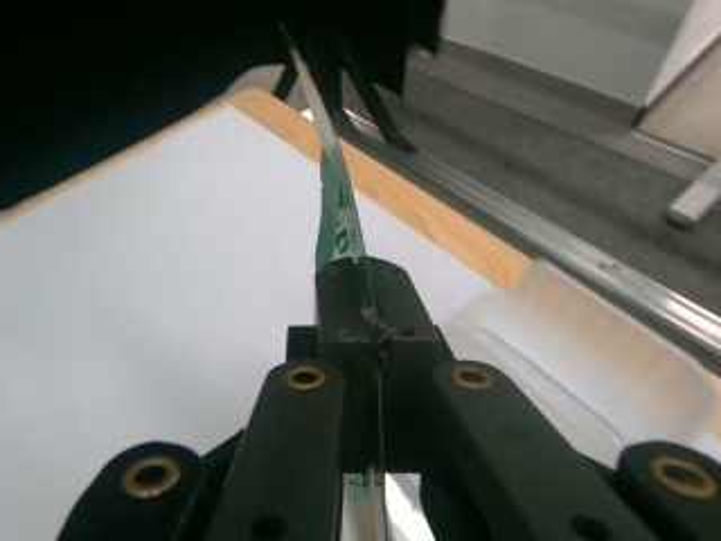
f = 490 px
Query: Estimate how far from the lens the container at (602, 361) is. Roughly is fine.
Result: Maybe 350 millimetres.
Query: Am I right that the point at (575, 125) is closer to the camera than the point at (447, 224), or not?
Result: No.
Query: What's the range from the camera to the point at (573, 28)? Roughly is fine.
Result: 1512 millimetres or so.
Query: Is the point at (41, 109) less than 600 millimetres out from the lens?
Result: No.
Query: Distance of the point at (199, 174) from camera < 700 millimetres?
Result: Yes.
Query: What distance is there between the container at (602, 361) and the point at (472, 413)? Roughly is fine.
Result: About 325 millimetres.
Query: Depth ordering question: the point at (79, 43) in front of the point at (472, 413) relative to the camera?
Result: No.
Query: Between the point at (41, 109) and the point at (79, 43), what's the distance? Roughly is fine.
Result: Looks like 141 millimetres.
